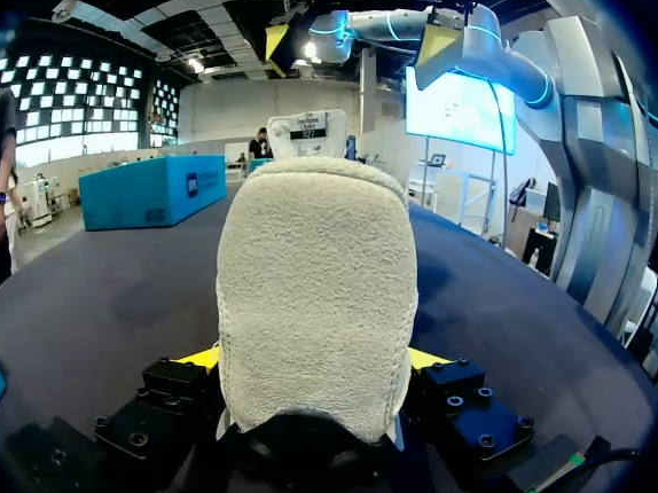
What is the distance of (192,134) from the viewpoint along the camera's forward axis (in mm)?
5879

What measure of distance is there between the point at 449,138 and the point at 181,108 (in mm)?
7487

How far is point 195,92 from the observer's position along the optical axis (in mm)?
5463

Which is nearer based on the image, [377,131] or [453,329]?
[453,329]

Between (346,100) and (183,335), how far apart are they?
746.5cm

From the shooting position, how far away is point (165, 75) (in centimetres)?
441.9

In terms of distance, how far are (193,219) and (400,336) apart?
502mm

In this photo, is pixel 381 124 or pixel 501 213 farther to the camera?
pixel 381 124

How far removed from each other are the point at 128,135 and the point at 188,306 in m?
7.209

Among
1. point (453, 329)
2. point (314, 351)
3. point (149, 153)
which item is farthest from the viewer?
point (149, 153)

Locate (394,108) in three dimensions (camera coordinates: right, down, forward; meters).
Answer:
(1.591, -3.265, 4.924)

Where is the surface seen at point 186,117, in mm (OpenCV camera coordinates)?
(-4249, -3993, 5668)

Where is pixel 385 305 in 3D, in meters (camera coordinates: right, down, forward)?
(0.017, 0.017, 0.070)

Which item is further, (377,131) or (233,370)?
(377,131)

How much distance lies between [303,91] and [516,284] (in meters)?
7.427

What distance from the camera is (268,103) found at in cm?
602.1

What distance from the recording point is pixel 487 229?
2881 millimetres

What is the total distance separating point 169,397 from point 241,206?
7.1 centimetres

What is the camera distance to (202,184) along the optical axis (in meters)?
0.535

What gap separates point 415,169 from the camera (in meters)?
3.696

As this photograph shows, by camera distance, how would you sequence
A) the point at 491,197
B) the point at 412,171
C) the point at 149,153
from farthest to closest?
the point at 149,153 > the point at 412,171 > the point at 491,197

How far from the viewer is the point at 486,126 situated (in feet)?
5.010

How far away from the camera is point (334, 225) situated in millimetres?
69
